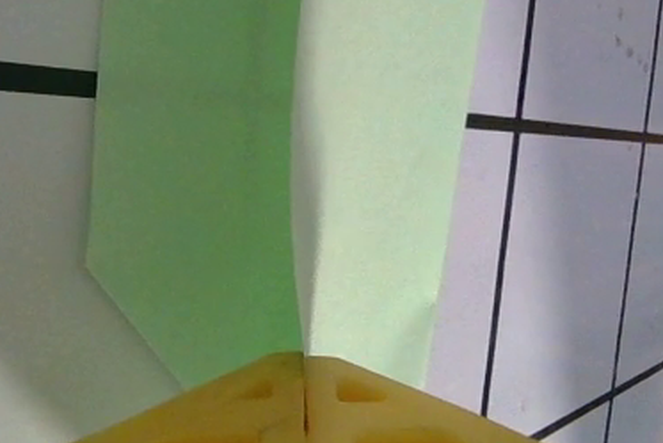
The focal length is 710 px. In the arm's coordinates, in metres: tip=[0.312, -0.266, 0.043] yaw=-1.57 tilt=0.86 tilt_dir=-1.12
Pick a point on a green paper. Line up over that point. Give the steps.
Green paper: pixel (189, 237)
Going straight down, the gripper lands at: (150, 323)
Offset right in the image ~ 0.008 m
Offset up in the image ~ 0.013 m
Image right, in the arm's axes = (cos(yaw), sin(yaw)) = (cos(-1.57), sin(-1.57)) = (0.001, -1.000)
Image up, in the arm's axes = (-sin(yaw), cos(yaw)) = (1.000, 0.001)
Move = offset right * image right + offset up * image up = 0.008 * (0.001, -1.000) + 0.013 * (1.000, 0.001) = (0.013, -0.008) m
Goal = tip + move = (0.312, -0.266) + (0.013, -0.008) = (0.325, -0.274) m
Length of the move = sqrt(0.013**2 + (-0.008)**2) = 0.015 m
Lined up before moving (within 0.02 m)? 0.015 < 0.02, so yes
